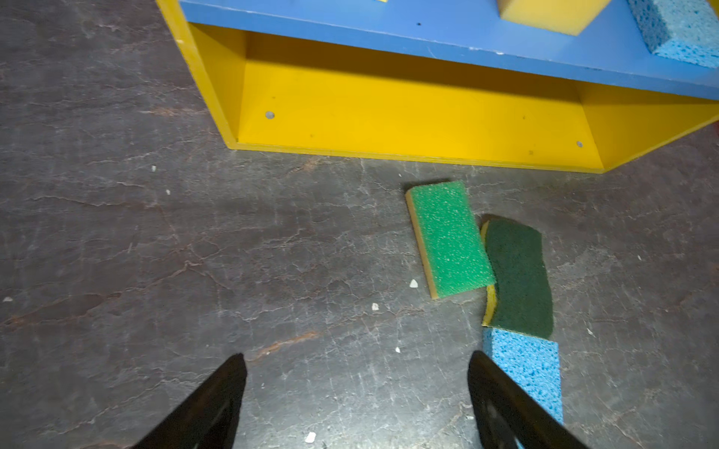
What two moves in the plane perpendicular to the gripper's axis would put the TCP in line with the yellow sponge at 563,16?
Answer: 15.4 centimetres right / 13.1 centimetres up
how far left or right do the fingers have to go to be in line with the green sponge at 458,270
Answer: 10.6 centimetres right
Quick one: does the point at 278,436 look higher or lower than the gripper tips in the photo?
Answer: lower
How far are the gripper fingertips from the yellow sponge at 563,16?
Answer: 26.2 centimetres
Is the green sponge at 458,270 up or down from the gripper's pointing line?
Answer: down
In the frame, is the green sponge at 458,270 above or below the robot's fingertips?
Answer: above
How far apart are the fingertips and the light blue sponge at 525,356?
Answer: 24.4 centimetres
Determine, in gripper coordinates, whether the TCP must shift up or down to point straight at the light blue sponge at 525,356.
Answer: down
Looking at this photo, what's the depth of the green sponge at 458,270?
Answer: 26.1 centimetres
